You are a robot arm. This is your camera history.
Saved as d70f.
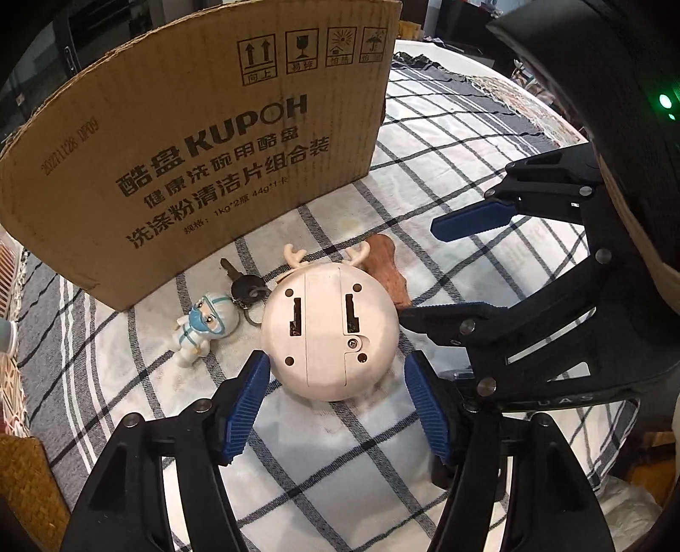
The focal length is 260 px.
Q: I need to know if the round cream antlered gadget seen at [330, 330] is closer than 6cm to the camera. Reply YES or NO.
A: NO
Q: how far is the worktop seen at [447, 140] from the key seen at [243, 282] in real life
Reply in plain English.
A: The real-world distance between the key seen at [243, 282] and the worktop seen at [447, 140] is approximately 26cm.
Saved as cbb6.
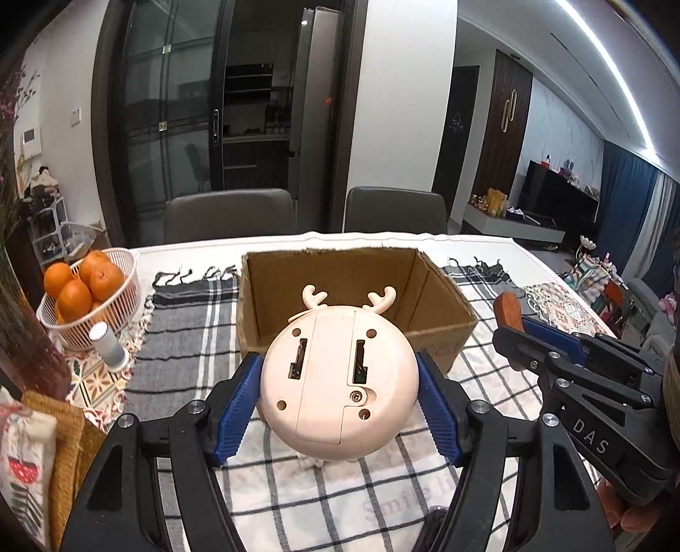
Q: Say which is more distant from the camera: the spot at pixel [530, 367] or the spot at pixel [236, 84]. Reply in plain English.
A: Given the spot at pixel [530, 367] and the spot at pixel [236, 84], the farther one from the lens is the spot at pixel [236, 84].
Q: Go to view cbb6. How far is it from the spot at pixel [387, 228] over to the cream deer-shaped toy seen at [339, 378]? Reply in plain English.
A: The estimated distance from the cream deer-shaped toy seen at [339, 378] to the spot at pixel [387, 228] is 73cm.
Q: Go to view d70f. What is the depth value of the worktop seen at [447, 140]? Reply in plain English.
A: The distance from the camera to the worktop seen at [447, 140] comes out to 24cm.
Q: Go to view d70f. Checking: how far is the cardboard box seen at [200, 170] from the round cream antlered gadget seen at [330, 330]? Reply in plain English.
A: Going straight from the cardboard box seen at [200, 170] to the round cream antlered gadget seen at [330, 330] covers 10cm.
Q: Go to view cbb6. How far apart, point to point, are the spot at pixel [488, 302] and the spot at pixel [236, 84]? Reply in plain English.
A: distance from the spot at pixel [488, 302] to the spot at pixel [236, 84] is roughly 356cm
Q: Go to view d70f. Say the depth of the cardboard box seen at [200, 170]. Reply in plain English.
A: Looking through the camera, the cardboard box seen at [200, 170] is about 11cm away.
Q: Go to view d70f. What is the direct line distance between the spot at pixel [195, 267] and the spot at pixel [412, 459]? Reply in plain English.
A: Going straight from the spot at pixel [195, 267] to the spot at pixel [412, 459] covers 19cm.
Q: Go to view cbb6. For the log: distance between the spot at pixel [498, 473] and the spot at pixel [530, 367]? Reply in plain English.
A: The segment joining the spot at pixel [498, 473] and the spot at pixel [530, 367] has a length of 9cm.
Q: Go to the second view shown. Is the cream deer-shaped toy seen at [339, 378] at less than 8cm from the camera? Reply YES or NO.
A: NO
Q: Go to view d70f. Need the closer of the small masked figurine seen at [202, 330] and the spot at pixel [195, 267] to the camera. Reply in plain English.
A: Between the small masked figurine seen at [202, 330] and the spot at pixel [195, 267], the one closer to the camera is the small masked figurine seen at [202, 330].
